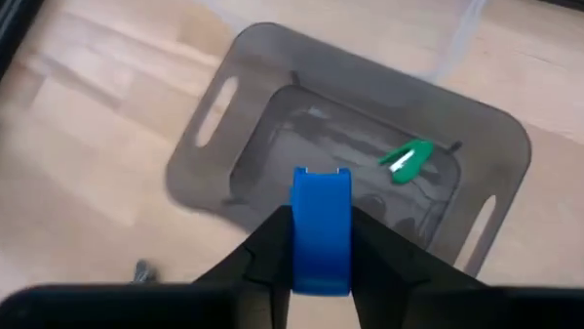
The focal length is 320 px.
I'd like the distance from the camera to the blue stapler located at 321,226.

9 centimetres

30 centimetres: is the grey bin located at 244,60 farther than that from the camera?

no

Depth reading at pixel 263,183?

28 centimetres

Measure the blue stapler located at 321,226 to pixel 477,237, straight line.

20 centimetres

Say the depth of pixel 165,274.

29 centimetres

